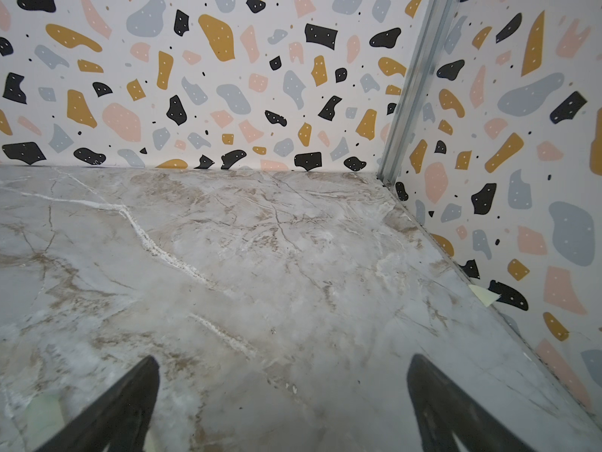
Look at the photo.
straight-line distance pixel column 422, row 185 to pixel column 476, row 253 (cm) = 15
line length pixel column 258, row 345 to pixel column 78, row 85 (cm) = 46
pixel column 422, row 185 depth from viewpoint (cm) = 47
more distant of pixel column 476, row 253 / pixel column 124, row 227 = pixel column 476, row 253
